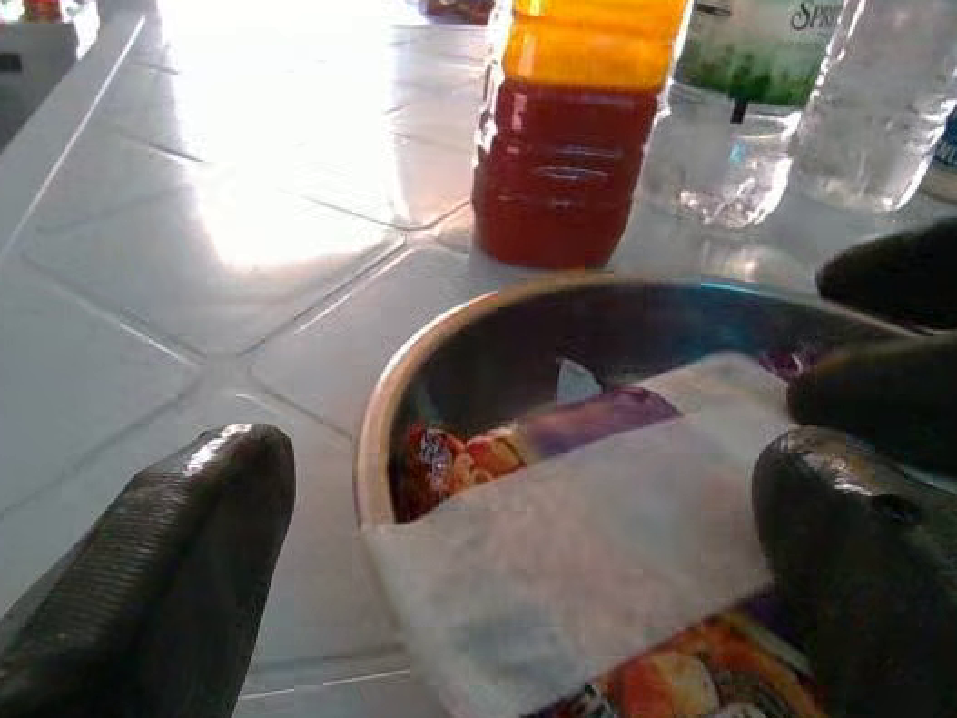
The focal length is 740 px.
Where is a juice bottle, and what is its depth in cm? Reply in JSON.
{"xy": [580, 64], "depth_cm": 24.6}
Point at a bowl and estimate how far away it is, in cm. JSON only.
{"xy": [482, 364], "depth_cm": 16.6}
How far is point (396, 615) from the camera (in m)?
0.106
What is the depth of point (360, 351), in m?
0.219
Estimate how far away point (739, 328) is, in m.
0.189
